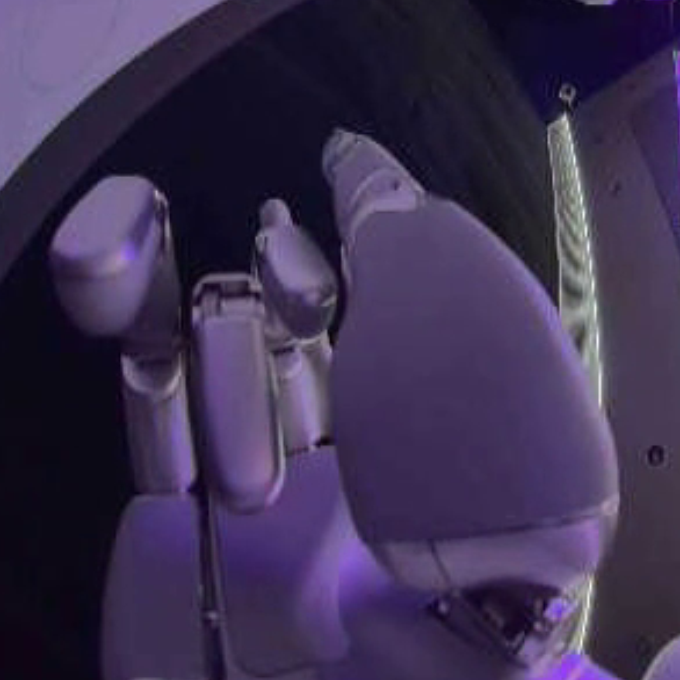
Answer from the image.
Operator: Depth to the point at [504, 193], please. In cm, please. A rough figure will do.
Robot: Roughly 133 cm.
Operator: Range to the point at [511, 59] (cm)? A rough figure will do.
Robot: That's 173 cm.
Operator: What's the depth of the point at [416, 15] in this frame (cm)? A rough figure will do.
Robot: 115 cm.
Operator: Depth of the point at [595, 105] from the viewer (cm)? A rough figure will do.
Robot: 161 cm.
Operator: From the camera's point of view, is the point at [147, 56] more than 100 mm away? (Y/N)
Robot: Y
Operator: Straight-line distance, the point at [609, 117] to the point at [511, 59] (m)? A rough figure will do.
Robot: Close to 0.85 m.
